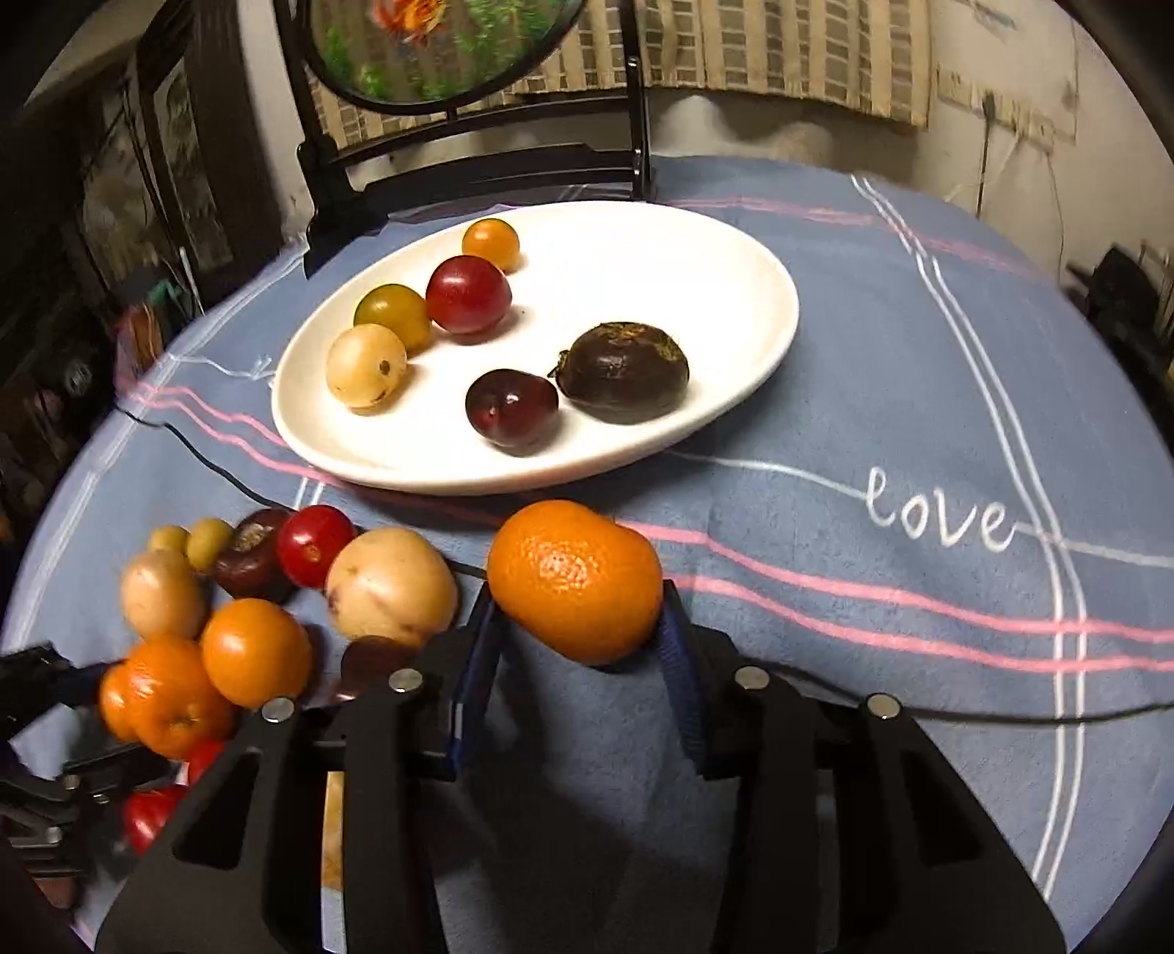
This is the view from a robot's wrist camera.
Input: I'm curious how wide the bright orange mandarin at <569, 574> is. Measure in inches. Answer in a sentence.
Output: For the bright orange mandarin at <569, 574>, the width is 1.7 in.
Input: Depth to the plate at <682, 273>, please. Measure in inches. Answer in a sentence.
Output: The plate at <682, 273> is at a depth of 8.8 in.
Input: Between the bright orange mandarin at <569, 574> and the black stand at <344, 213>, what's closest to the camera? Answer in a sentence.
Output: In this photo, of the bright orange mandarin at <569, 574> and the black stand at <344, 213>, the one closer to the camera is the bright orange mandarin.
